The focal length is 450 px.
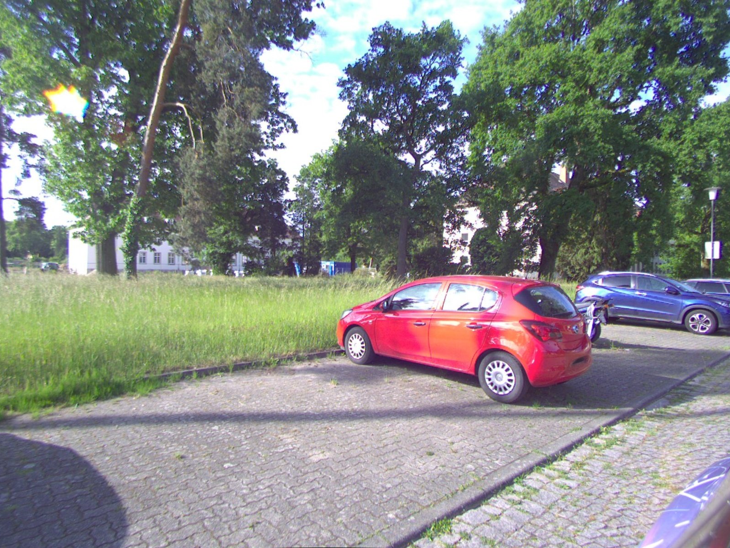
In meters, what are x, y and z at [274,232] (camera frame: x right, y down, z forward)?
(-10.54, -4.63, 52.03)

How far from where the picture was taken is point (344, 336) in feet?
25.4

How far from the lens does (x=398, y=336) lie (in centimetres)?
681

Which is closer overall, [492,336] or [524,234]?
[492,336]

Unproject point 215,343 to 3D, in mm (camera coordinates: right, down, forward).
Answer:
(-2386, 1059, 7065)

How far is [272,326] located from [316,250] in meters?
44.3

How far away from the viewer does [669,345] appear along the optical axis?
1025cm

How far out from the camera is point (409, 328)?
6640mm

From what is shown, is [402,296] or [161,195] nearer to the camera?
[402,296]

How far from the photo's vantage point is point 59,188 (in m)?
25.3

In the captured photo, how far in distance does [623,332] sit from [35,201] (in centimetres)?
4007

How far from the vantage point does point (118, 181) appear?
79.8 feet

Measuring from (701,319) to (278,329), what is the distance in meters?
11.6

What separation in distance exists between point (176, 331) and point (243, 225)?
47.0 meters

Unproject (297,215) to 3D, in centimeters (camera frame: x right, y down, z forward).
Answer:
(-800, -655, 5262)

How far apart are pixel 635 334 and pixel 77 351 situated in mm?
12448

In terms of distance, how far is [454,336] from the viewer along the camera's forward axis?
6.10m

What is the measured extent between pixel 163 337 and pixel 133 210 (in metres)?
18.7

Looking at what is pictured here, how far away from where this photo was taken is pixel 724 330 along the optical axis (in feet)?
43.9

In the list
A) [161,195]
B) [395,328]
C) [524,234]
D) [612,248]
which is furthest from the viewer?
[612,248]

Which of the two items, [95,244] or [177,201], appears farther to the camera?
[95,244]

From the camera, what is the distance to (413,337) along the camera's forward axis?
260 inches

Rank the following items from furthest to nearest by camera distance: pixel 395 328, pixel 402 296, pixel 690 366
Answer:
1. pixel 690 366
2. pixel 402 296
3. pixel 395 328
